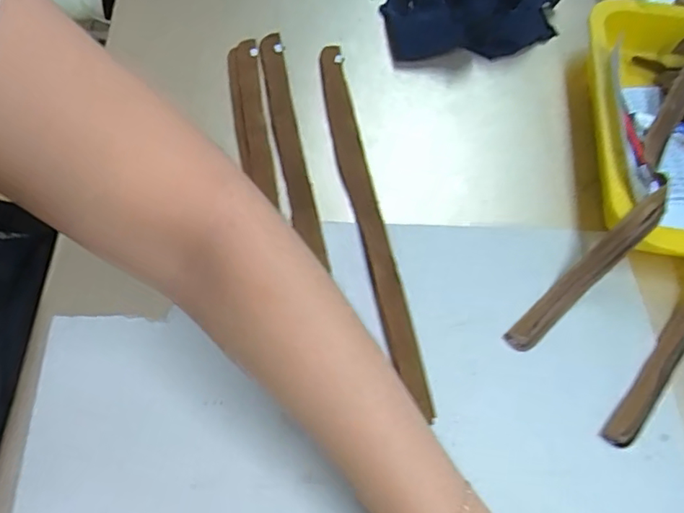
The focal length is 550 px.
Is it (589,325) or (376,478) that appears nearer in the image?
(376,478)

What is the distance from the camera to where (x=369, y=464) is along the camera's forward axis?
259mm

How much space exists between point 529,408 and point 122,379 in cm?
25.5

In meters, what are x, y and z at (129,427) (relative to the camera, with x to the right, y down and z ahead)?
(-0.126, 0.102, 0.315)

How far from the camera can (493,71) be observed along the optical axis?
1.635 feet

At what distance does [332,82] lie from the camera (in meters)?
0.47

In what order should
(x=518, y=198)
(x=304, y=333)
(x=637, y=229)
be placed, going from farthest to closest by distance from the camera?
(x=518, y=198)
(x=637, y=229)
(x=304, y=333)

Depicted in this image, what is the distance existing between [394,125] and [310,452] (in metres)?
0.27

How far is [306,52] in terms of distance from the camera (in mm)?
490

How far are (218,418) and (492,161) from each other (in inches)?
11.26

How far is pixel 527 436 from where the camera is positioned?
346 mm

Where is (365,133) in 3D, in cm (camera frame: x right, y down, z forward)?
(1.8, -9.9, 45.0)

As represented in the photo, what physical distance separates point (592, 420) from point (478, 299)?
102 millimetres

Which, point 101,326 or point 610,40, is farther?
point 610,40

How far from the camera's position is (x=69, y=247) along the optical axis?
0.40 metres

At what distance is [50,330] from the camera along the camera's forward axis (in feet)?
1.08

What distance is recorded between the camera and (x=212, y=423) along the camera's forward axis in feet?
1.06

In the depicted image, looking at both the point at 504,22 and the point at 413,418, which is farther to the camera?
the point at 504,22

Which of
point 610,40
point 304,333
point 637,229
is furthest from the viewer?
point 610,40

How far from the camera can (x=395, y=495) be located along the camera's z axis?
0.850 ft

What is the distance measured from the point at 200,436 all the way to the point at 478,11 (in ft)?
1.36

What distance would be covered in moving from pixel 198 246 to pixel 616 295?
1.022 ft

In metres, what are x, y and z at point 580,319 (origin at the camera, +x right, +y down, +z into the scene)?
(0.163, 0.044, 0.391)
